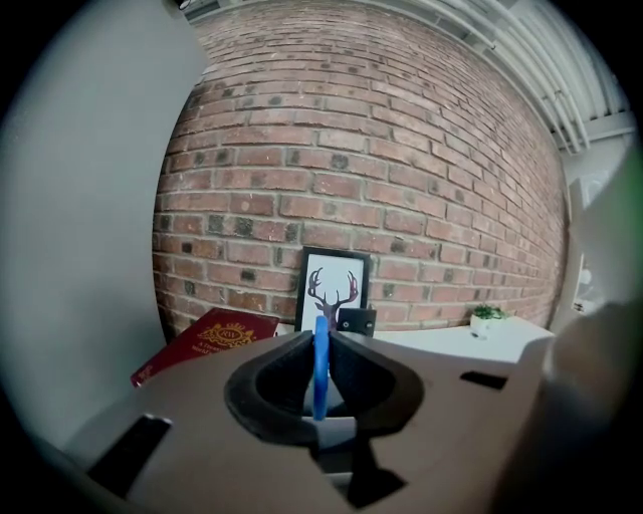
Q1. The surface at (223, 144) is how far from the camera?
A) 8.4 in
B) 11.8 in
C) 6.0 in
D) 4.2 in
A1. B

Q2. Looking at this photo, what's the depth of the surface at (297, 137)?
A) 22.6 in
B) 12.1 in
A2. B

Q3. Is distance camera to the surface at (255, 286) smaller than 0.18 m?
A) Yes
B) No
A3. B

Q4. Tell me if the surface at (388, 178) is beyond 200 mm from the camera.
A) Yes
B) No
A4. A

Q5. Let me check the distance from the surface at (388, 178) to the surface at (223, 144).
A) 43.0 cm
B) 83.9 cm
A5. A

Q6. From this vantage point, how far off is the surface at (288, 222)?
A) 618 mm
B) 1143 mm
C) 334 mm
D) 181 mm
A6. C

